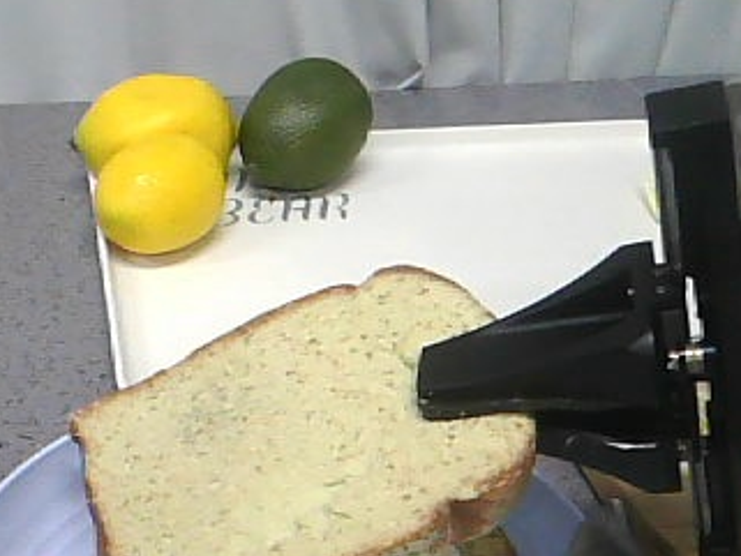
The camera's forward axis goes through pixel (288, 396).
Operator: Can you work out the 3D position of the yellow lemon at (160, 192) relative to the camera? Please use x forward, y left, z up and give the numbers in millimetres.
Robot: (549, 62, 99)
